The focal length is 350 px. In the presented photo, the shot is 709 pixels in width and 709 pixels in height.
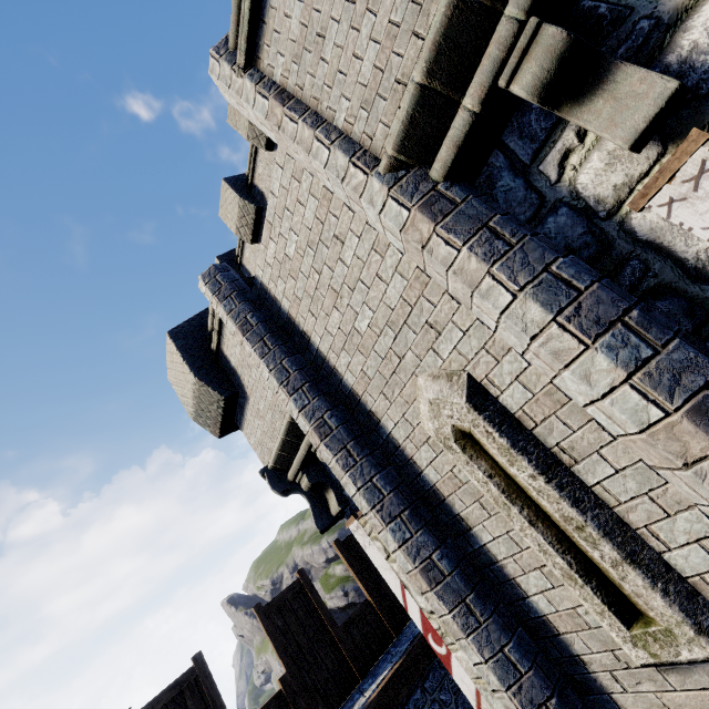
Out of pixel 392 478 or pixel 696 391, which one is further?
pixel 392 478

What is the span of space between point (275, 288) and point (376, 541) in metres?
4.01

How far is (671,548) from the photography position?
96.6 inches

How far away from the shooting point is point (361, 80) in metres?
2.68

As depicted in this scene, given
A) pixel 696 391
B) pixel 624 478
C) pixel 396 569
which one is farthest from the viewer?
pixel 396 569

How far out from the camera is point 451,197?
8.11 ft

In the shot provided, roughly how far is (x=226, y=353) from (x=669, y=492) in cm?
574

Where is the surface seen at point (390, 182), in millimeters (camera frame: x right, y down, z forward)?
(269, -1288, 2650)

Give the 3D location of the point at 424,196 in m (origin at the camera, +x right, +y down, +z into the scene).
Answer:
(0.50, -1.13, 2.54)

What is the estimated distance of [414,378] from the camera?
3721 mm

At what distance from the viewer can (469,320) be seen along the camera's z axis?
3.08m

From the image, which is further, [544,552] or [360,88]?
[544,552]

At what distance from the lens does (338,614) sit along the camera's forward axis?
47.0 m

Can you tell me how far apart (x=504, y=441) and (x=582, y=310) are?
1381 millimetres

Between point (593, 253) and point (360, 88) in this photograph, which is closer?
point (593, 253)

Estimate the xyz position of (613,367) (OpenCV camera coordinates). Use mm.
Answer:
(1403, 69, 1923)

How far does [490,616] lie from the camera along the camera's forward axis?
11.3 feet

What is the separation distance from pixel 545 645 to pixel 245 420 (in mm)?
5040

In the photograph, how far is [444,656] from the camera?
4.35 metres

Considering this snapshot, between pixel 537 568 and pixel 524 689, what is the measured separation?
108 cm

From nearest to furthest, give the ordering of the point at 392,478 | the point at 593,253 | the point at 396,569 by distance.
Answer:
the point at 593,253
the point at 392,478
the point at 396,569

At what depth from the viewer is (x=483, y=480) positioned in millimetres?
3273

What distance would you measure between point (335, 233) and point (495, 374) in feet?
7.51
